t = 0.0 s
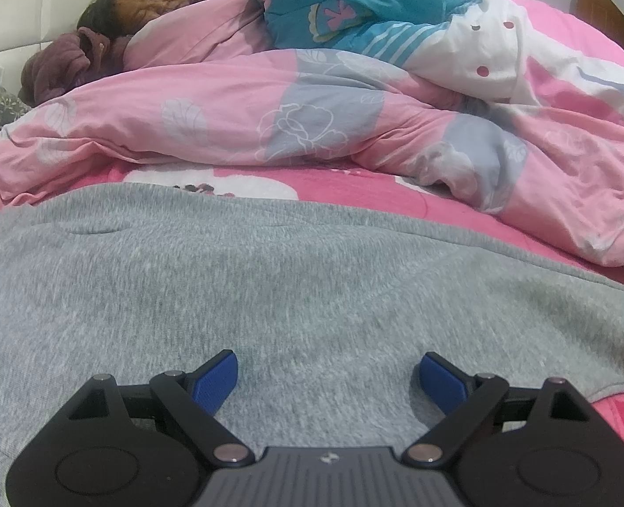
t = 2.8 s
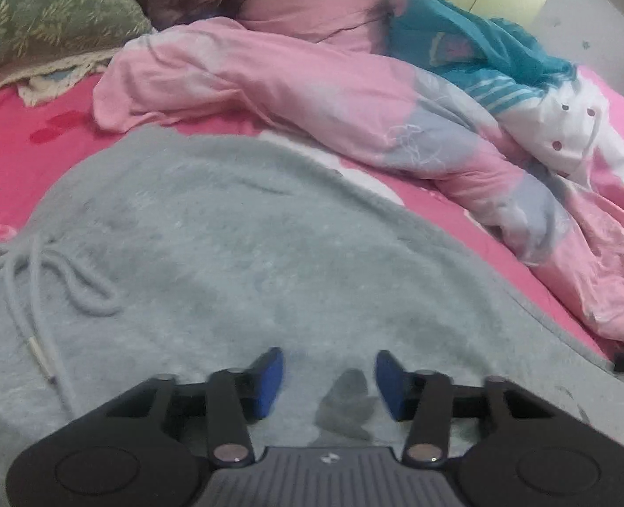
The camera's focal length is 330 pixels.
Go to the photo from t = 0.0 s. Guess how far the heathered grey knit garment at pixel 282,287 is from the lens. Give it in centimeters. 18.0 centimetres
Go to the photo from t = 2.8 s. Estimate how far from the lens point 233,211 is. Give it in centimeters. 20.4 centimetres
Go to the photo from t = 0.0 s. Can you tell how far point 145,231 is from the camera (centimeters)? 19.9 centimetres
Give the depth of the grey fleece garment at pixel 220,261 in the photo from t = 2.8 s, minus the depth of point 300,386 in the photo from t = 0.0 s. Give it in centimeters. 3.6 centimetres
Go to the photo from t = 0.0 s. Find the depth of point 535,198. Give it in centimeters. 33.6 centimetres
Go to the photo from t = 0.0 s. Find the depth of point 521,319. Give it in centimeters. 17.6 centimetres
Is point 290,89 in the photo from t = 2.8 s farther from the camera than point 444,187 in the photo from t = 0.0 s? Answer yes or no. no
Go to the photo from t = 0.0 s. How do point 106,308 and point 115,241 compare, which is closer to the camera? point 106,308
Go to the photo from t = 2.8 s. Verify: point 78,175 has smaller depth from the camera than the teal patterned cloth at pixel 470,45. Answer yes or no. yes
